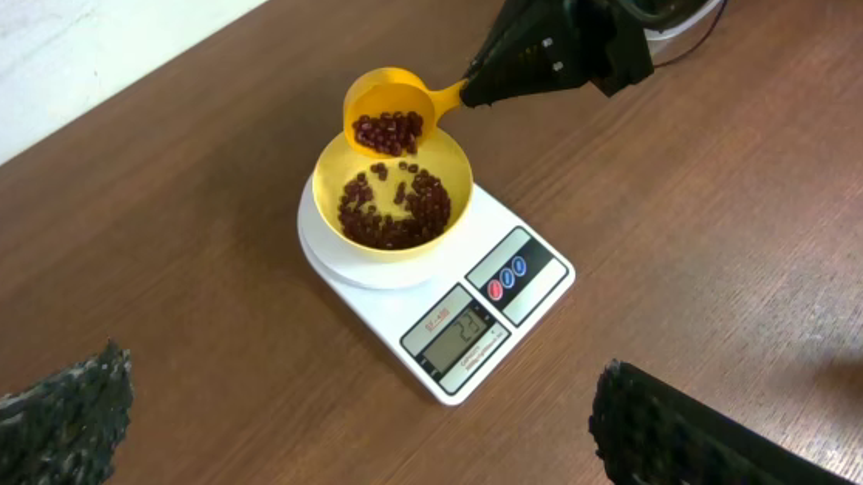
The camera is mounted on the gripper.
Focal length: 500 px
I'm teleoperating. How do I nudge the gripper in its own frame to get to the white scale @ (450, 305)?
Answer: right by 6.2 cm, down by 16.7 cm, forward by 24.7 cm
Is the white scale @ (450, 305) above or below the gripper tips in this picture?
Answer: above
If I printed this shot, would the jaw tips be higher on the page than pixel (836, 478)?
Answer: yes
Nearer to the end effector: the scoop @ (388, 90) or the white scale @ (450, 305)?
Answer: scoop
